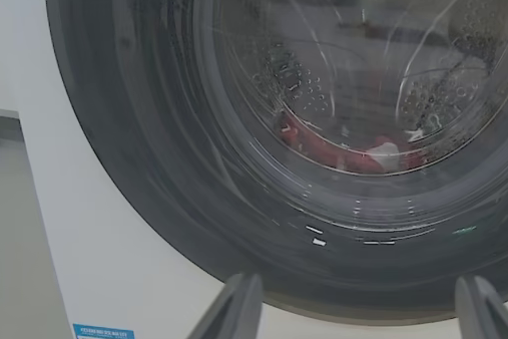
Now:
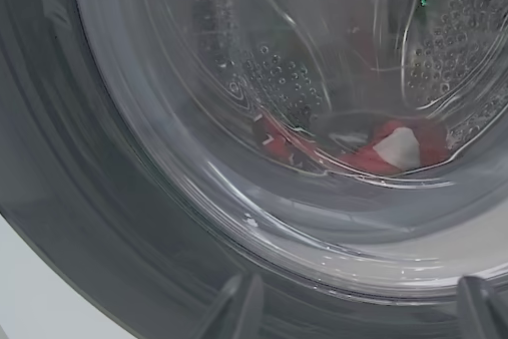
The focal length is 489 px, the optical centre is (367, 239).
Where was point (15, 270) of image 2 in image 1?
[71, 184]
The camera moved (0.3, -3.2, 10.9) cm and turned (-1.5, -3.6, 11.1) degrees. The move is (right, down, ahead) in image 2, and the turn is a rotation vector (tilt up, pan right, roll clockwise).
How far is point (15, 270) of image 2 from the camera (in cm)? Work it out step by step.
Same point in image 1: (71, 184)
Lens distortion: too large to triangulate
Depth by eye: about 32.8 cm
